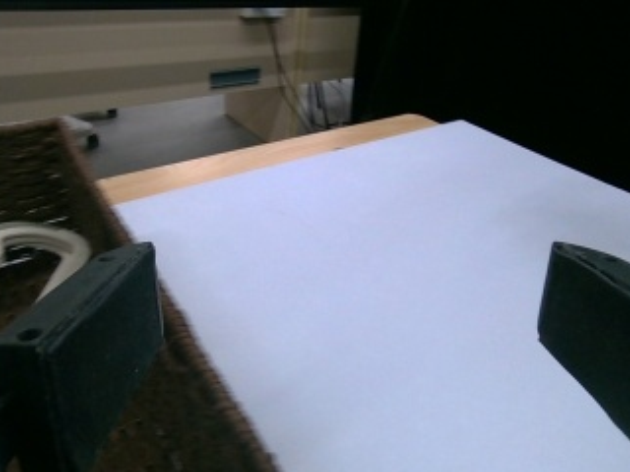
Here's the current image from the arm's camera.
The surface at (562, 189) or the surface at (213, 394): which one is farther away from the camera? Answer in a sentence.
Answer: I'd go with the surface at (562, 189).
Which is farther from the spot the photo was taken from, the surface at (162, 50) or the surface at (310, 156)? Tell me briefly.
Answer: Farther: the surface at (162, 50)
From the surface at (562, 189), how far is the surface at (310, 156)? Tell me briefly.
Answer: roughly 34.2cm
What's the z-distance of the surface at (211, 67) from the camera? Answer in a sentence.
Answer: The camera is 151.4cm from the surface at (211, 67).
